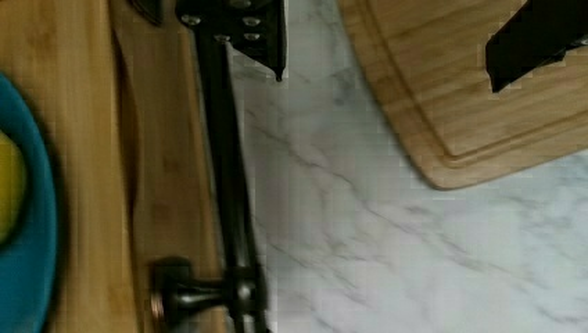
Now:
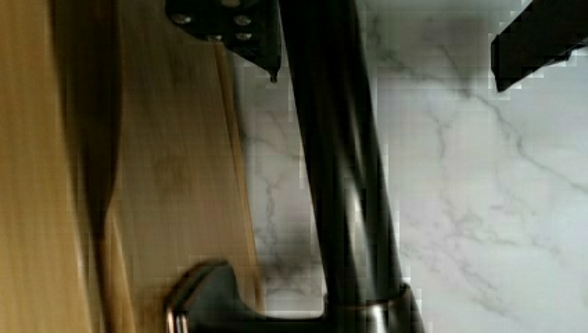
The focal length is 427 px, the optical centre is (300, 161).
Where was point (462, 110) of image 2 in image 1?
[334, 183]
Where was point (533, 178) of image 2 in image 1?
[373, 221]
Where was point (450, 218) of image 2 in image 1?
[328, 245]
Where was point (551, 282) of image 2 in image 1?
[385, 282]
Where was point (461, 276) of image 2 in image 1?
[335, 279]
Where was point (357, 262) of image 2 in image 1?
[238, 245]
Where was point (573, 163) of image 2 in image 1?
[394, 212]
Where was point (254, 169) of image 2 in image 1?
hidden
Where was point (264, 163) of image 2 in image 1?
hidden
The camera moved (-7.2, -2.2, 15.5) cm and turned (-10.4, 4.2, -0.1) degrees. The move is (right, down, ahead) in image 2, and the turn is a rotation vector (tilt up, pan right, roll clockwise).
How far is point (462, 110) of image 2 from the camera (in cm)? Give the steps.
Match in image 1: (334, 183)
Lens distortion: small
Corrected for the turn = (334, 183) rotated by (10.4, -4.2, 0.1) degrees = (303, 105)
Disparity in x = 303 − 462 = -159 px
Pixels from centre = 303 − 300 = 3 px
Depth = (focal length × move right − pixels from centre × move ahead) ÷ disparity = (427 × (-7.2) − 3 × 15.5) ÷ (-159) = (-3074.4 − 46.5) ÷ (-159) = -3120.9 ÷ (-159) = 19.6 cm
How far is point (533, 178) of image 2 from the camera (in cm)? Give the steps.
Match in image 1: (373, 221)
Lens distortion: small
Corrected for the turn = (373, 221) rotated by (10.4, -4.2, 0.1) degrees = (341, 143)
Disparity in x = 341 − 533 = -192 px
Pixels from centre = 341 − 300 = 41 px
Depth = (focal length × move right − pixels from centre × move ahead) ÷ disparity = (427 × (-7.2) − 41 × 15.5) ÷ (-192) = (-3074.4 − 635.5) ÷ (-192) = -3709.9 ÷ (-192) = 19.3 cm
